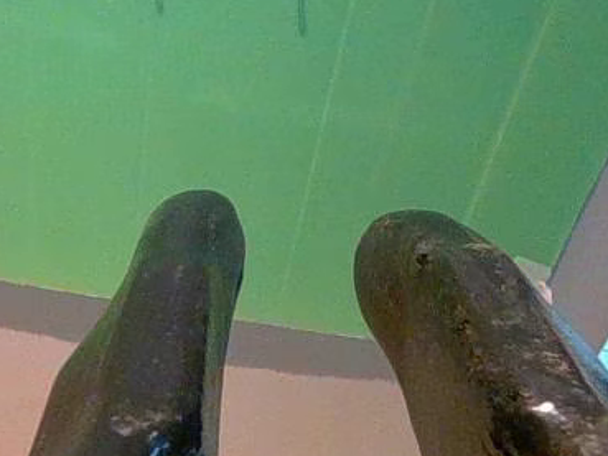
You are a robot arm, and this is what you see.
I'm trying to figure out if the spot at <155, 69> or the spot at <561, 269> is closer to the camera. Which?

The spot at <155, 69> is nearer the lens.

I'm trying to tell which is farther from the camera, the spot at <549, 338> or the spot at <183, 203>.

That would be the spot at <183, 203>.

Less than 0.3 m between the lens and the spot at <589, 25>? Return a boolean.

false

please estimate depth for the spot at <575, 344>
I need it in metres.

Its depth is about 0.069 m.

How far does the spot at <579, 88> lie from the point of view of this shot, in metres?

0.431 m, roughly.

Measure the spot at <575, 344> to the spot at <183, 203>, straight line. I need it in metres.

0.052 m or so.

